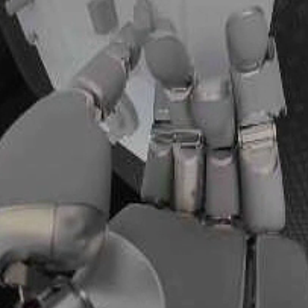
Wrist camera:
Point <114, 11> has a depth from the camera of 139 millimeters.
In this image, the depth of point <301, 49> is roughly 93 millimeters.
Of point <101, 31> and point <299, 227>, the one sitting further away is point <299, 227>.
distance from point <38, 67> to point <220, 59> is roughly 449 millimeters
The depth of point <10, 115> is 1150 millimeters.
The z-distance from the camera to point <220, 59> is 124 millimeters.
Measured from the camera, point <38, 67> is 425 millimeters away.
